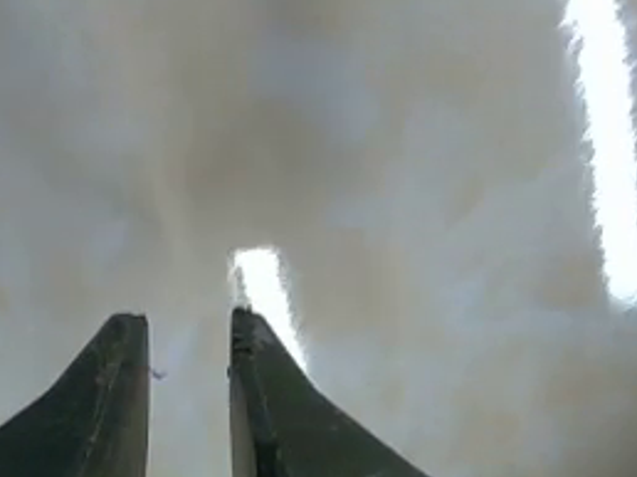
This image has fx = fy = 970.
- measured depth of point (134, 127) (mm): 166
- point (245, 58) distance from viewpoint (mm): 164
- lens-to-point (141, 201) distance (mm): 171
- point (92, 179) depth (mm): 168
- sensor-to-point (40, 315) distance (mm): 178
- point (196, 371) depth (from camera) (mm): 187
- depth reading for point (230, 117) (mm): 168
